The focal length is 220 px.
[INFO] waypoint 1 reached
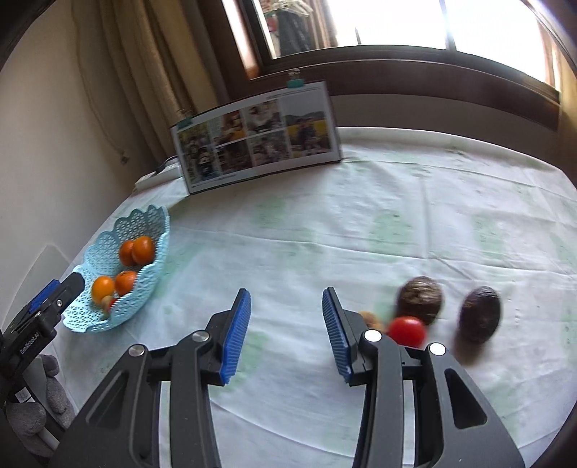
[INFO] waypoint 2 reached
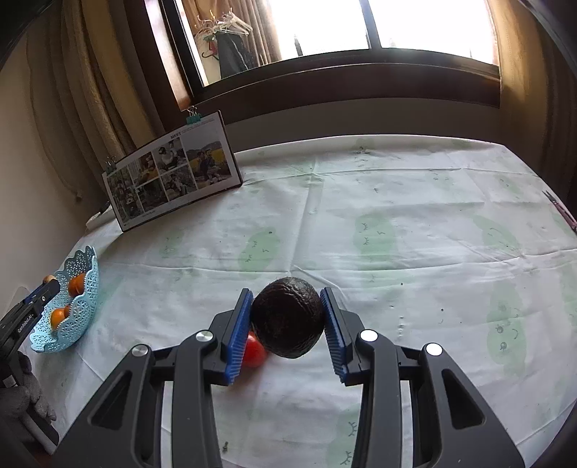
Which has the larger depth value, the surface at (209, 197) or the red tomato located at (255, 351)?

the surface at (209, 197)

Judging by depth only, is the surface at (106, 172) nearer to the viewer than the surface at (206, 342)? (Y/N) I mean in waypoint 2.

N

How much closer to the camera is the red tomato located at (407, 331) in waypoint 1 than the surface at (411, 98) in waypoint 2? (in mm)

375 mm

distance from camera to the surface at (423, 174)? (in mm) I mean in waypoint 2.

~271 mm

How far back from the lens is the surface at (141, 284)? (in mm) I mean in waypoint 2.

~246 mm

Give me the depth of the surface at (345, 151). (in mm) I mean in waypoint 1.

~367 mm

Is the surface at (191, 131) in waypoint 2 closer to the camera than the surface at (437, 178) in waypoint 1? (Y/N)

N

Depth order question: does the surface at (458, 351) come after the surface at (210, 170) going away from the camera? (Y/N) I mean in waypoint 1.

N

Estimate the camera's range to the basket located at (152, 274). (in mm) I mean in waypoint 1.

~193 mm

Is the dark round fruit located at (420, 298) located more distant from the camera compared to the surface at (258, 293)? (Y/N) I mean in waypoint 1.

N

